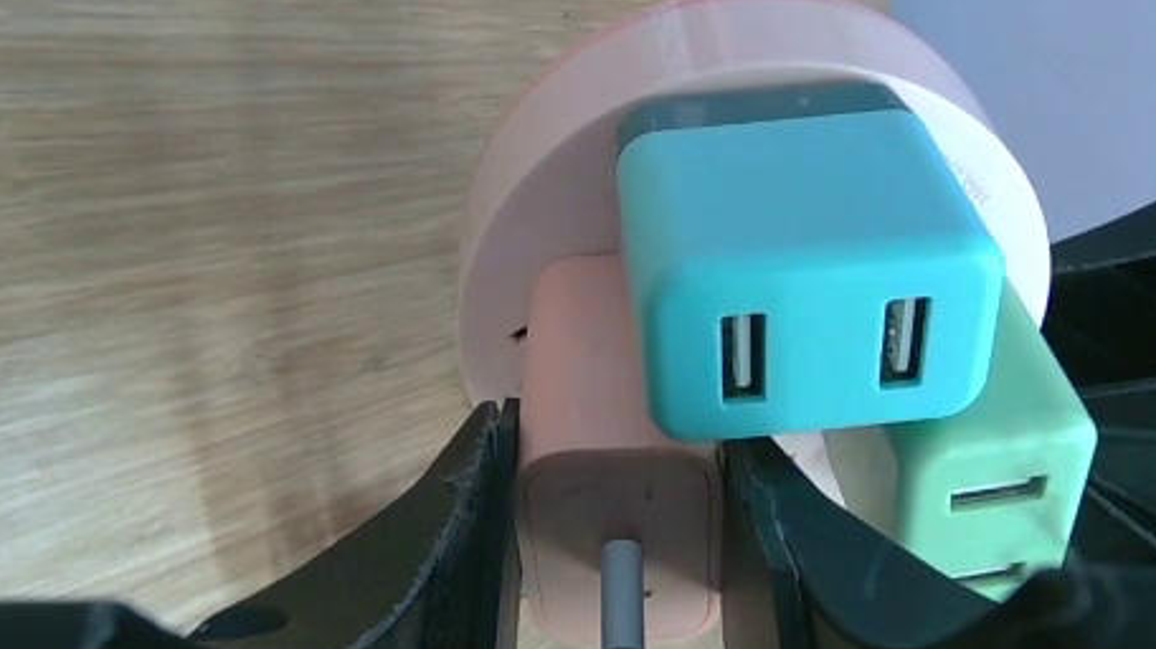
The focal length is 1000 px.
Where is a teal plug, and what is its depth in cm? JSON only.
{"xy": [812, 264], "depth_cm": 10.4}
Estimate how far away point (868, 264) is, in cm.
10.4
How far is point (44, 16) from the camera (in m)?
0.200
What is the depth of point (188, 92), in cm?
22.6
